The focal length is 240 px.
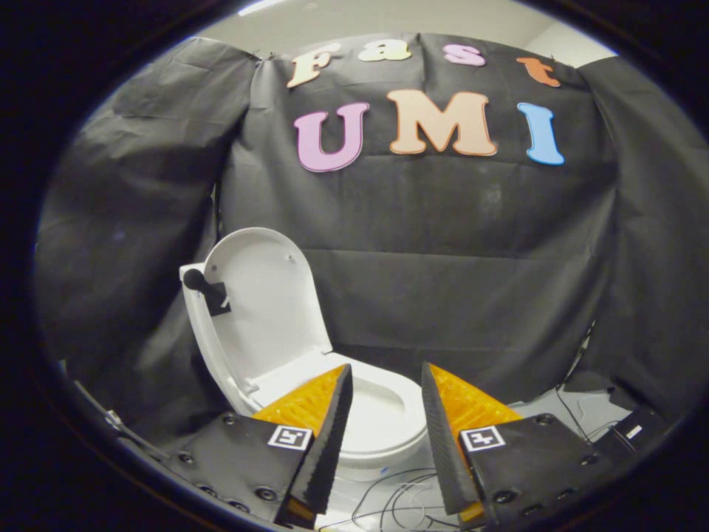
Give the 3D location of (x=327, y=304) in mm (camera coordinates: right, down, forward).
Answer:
(-106, 165, 915)

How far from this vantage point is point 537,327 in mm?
656

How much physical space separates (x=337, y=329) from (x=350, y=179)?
63.8 cm

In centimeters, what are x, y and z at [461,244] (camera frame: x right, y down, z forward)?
(34.1, -8.4, 72.5)

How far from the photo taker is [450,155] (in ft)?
2.13

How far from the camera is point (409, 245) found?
2.564 feet

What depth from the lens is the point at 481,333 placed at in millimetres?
740

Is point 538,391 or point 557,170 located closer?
point 557,170

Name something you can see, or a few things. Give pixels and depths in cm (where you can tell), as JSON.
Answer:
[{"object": "seat", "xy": [379, 414]}, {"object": "lid", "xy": [264, 303], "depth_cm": 58.6}]

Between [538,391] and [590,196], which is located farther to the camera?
[538,391]

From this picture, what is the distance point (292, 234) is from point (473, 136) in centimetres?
75.4

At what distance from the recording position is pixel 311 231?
0.88 m

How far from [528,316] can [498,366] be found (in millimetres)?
249

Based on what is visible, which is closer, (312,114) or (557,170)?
(557,170)

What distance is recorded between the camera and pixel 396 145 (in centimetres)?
68.9

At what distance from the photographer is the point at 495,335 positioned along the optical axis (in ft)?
2.37

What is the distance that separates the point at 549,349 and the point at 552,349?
0.045 feet

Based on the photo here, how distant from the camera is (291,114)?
798 millimetres
